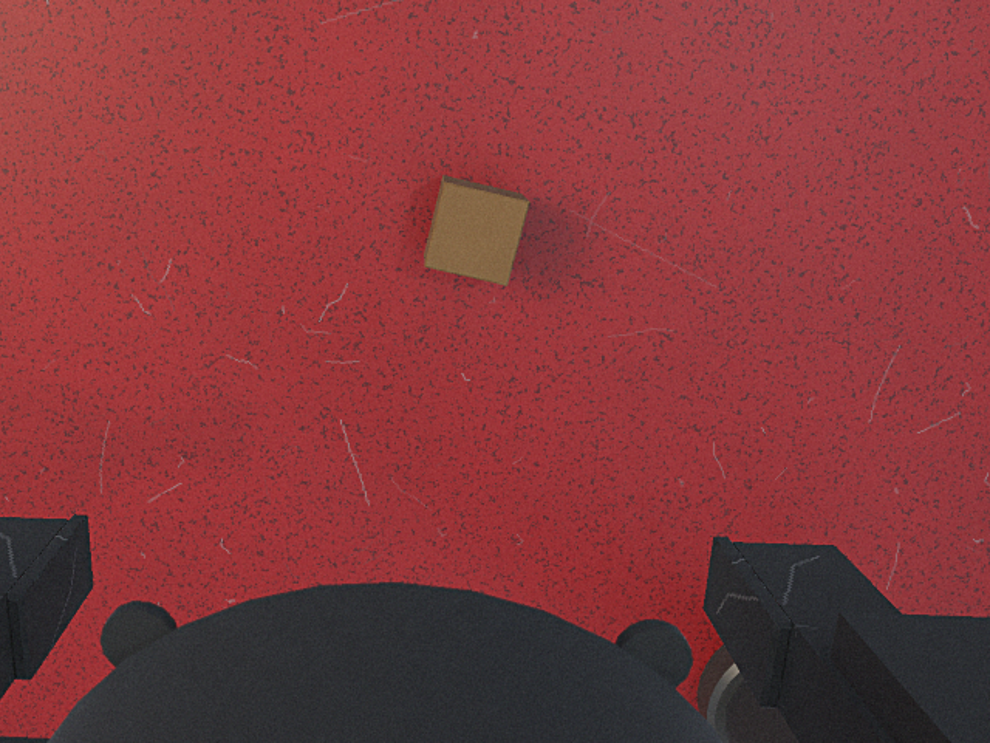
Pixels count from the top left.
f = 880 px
Verify: TCP axis passes within 1.4 cm of the cube at (475, 231). (Y/N)
N
What's the image-vertical offset of the spot at (158, 17) from the gripper's line in the wrist camera, in centimetres? Reply in plain English.
That's 9.5 cm up, gripper frame.
Please report the left/right offset of the spot at (483, 588) from the gripper. (Unit: centimetres) Reply in plain English.
About 4.1 cm right.
